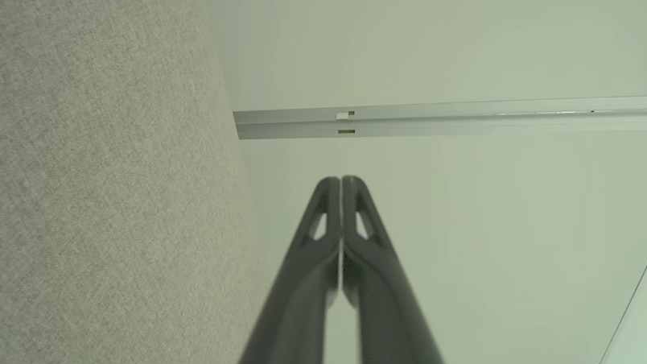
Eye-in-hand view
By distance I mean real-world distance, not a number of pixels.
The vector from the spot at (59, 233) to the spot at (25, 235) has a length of 1.9 cm.
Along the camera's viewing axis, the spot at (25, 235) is 16.1 cm out.
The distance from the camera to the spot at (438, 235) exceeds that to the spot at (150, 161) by 62.7 cm.
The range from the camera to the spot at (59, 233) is 17.9 cm.
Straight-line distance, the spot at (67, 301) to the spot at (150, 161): 9.8 cm.
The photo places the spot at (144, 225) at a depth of 24.5 cm.
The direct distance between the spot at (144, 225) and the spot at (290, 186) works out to 59.5 cm.
